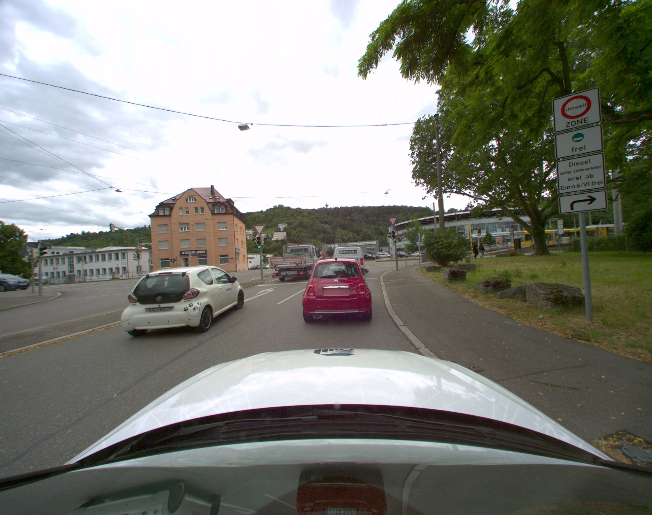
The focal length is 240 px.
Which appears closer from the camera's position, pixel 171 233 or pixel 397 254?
pixel 171 233

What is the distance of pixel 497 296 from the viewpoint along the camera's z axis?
6.69 m

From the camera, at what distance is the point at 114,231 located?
85.6 ft

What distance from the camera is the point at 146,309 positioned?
4793mm

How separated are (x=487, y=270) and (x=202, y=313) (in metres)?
13.1

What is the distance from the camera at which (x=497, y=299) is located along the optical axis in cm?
633

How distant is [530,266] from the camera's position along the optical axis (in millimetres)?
12848

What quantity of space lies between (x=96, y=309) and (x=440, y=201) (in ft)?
67.8

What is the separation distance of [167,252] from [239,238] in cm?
1406

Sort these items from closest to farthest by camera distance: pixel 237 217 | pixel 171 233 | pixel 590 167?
1. pixel 590 167
2. pixel 171 233
3. pixel 237 217

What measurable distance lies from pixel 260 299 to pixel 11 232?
234ft

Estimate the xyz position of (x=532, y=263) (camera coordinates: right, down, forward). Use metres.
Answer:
(12.09, 0.43, 14.59)

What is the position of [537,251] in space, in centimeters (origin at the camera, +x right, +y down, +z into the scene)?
(1717, -40, 2028)

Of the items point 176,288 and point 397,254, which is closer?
point 176,288

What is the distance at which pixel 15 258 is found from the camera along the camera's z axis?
47.1m

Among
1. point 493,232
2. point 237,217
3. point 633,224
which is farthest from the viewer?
point 493,232

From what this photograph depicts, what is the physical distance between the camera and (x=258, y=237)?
16891mm

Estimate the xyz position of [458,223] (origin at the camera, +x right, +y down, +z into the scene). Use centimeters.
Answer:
(4197, -1043, 7973)

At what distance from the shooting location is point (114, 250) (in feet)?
225

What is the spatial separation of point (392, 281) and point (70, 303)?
15459 mm

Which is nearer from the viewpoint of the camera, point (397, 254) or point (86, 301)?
point (86, 301)

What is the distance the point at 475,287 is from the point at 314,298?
564cm

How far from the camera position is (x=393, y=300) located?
748cm
